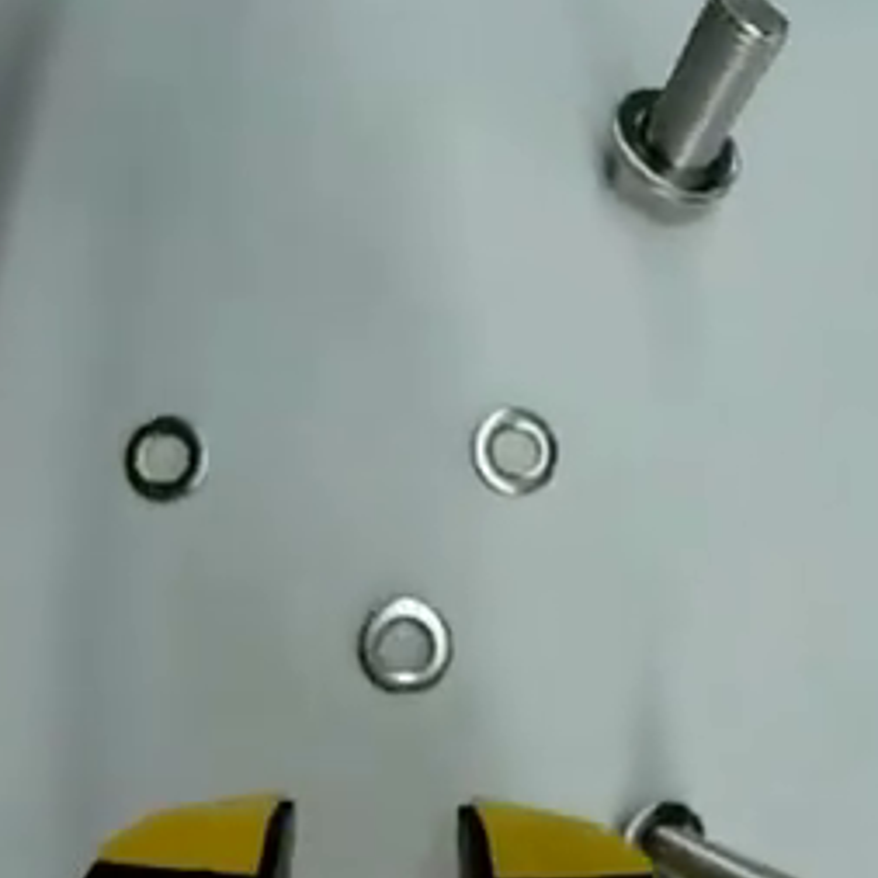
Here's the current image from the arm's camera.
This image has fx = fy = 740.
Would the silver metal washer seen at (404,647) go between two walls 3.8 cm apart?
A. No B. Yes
B. Yes
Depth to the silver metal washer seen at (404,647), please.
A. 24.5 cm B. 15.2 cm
B. 15.2 cm
